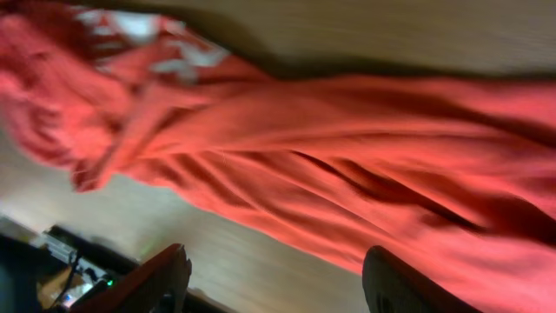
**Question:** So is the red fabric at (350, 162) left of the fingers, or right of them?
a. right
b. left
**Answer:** a

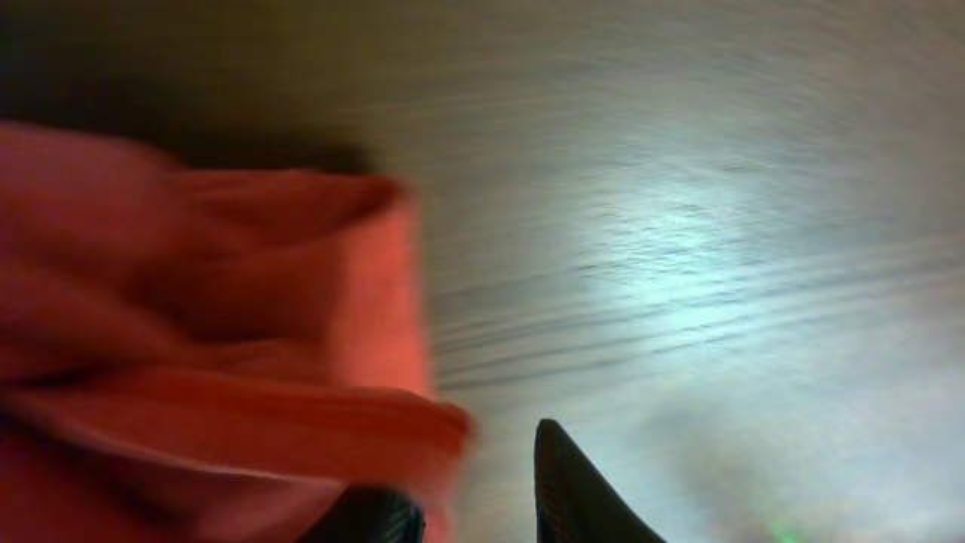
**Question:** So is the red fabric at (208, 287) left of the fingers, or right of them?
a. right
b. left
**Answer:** b

